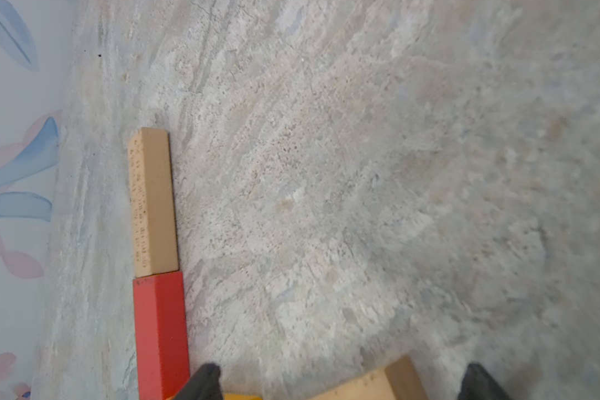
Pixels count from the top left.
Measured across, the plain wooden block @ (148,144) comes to 2.3 cm.
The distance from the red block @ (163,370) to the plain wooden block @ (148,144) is 10.9 cm.
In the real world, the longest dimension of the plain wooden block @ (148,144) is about 7.4 cm.
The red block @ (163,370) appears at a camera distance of 18.2 cm.
